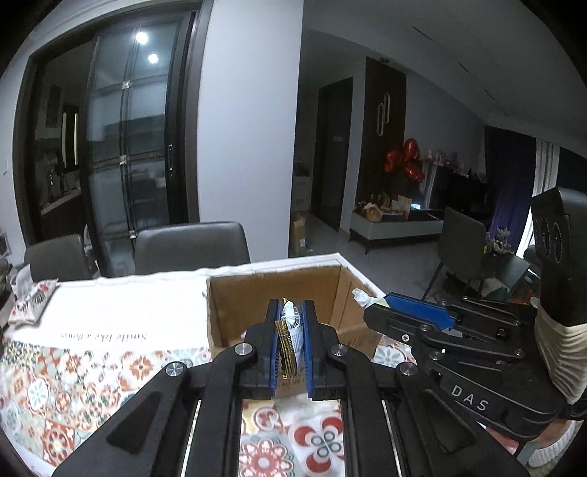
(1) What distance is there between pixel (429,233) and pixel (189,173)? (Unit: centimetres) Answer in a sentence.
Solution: Taking depth into account, pixel (429,233) and pixel (189,173) are 293.6 cm apart.
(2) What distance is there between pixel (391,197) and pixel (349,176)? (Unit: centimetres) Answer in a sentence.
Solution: Taking depth into account, pixel (391,197) and pixel (349,176) are 58.5 cm apart.
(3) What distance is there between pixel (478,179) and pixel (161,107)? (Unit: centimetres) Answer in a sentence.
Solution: Taking depth into account, pixel (478,179) and pixel (161,107) are 461.3 cm apart.
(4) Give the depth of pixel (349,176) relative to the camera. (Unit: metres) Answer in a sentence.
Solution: The z-distance from the camera to pixel (349,176) is 2.606 m.
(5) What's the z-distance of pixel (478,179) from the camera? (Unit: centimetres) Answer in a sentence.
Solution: The z-distance from the camera to pixel (478,179) is 288.4 cm.
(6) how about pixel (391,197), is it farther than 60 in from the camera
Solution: Yes
